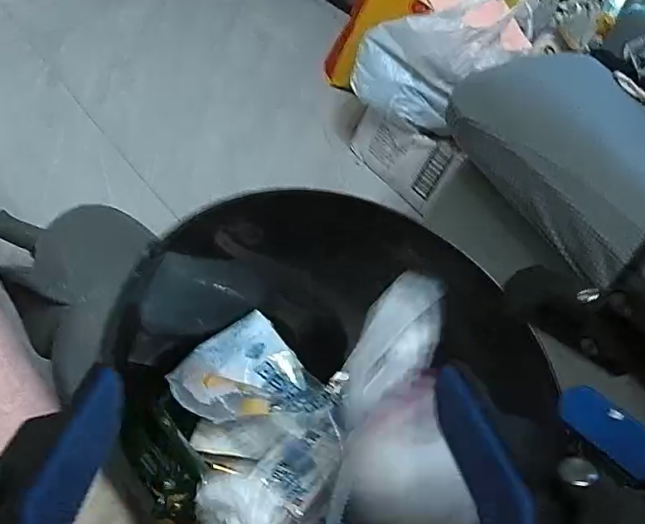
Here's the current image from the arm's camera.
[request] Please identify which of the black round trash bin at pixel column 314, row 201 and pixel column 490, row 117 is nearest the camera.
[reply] The black round trash bin at pixel column 314, row 201.
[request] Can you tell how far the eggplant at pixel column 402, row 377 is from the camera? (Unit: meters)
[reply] Not in this picture.
